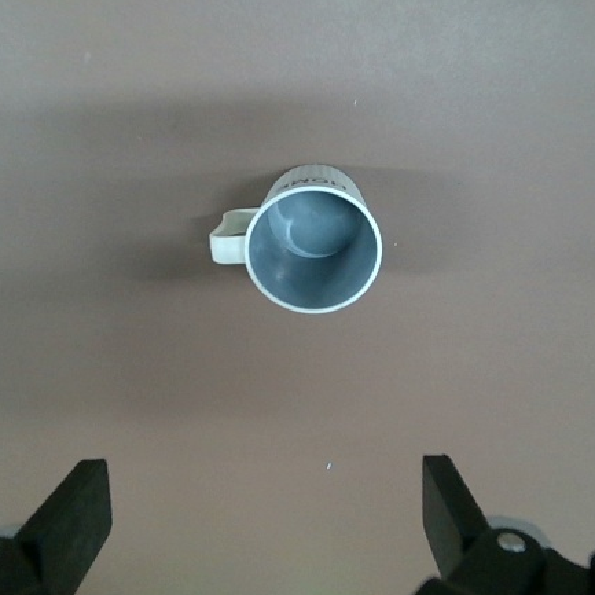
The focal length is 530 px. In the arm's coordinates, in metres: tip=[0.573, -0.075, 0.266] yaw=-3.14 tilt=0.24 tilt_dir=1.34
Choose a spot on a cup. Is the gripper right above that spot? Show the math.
Cup: at (309, 245)
Going straight down, the gripper lands at: (304, 230)
Offset right in the image ≈ 0.004 m
Offset up in the image ≈ -0.012 m
Image right, in the arm's axes = (cos(yaw), sin(yaw)) = (cos(-3.14), sin(-3.14)) = (-1.000, -0.002)
Image up, in the arm's axes = (-sin(yaw), cos(yaw)) = (0.002, -1.000)
Move = offset right * image right + offset up * image up = 0.004 * (-1.000, -0.002) + (-0.012) * (0.002, -1.000) = (-0.004, 0.012) m
New position = tip + move = (0.573, -0.075) + (-0.004, 0.012) = (0.569, -0.063) m
Length of the move = sqrt((-0.004)^2 + 0.012^2) = 0.013 m
Lined up (within 0.02 m)? 0.013 < 0.02, so yes
